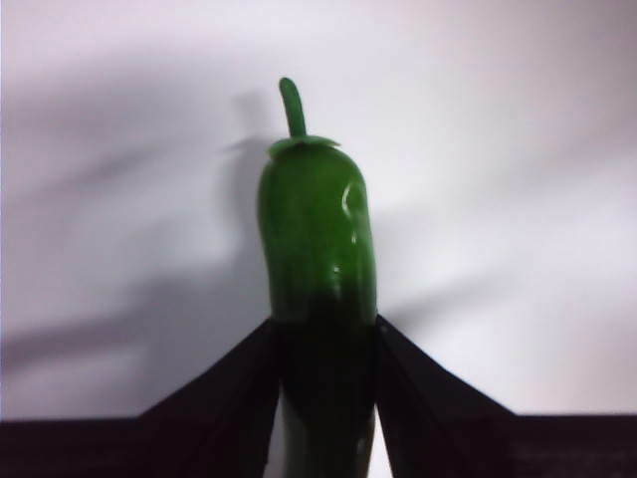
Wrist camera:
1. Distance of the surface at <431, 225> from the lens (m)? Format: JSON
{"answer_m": 0.183}
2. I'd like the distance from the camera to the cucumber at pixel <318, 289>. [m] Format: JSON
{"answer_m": 0.109}
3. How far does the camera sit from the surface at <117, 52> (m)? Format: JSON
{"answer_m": 0.166}
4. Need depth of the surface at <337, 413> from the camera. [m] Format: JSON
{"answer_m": 0.113}
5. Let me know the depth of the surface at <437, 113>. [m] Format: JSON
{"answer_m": 0.188}
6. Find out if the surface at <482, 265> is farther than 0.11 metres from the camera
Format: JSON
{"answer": true}
